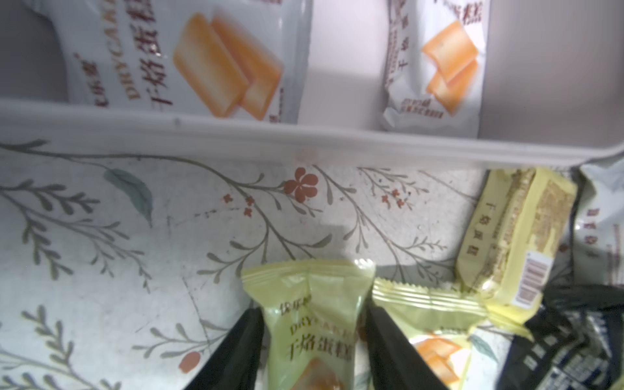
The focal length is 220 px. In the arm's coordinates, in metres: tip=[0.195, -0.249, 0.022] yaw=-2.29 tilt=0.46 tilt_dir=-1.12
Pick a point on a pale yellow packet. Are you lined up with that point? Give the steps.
Pale yellow packet: at (310, 340)
Spot straight below the gripper: (311, 318)
Gap right in the image ≈ -0.002 m
Gap up in the image ≈ -0.002 m
Image right, in the arm's axes = (cos(yaw), sin(yaw)) = (cos(-2.29), sin(-2.29)) = (-0.659, -0.752)
Image up, in the arm's axes = (-sin(yaw), cos(yaw)) = (0.752, -0.659)
Move = gap right * image right + gap up * image up = -0.002 * (-0.659, -0.752) + (-0.002) * (0.752, -0.659) = (0.000, 0.003) m
Target = tip + move = (0.195, -0.249) + (0.000, 0.003) = (0.195, -0.246) m
Length of the move = sqrt(0.000^2 + 0.003^2) = 0.003 m
Lined up (within 0.02 m)? 0.003 < 0.02, so yes
